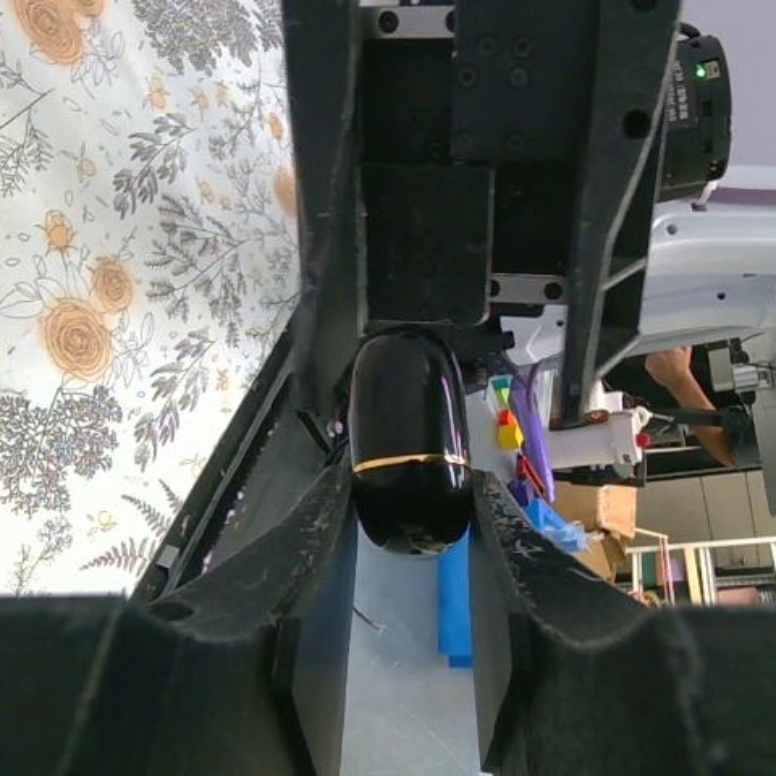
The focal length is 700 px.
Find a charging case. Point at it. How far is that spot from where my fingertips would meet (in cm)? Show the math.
Where the fingertips would meet: pixel (410, 483), depth ≈ 14.9 cm
Charging case: pixel (408, 406), depth ≈ 12.4 cm
Ahead = object depth − fingertip depth = 12.4 − 14.9 = -2.5 cm
Right of the fingertips ≈ 0.0 cm
Down from the fingertips ≈ -1.7 cm
Distance = √(ahead² + right² + down²) = √((-2.5)² + 0.0² + (-1.7)²) = 3.0 cm
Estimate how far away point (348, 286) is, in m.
0.173
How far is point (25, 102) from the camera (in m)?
0.343
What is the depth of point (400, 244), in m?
0.208
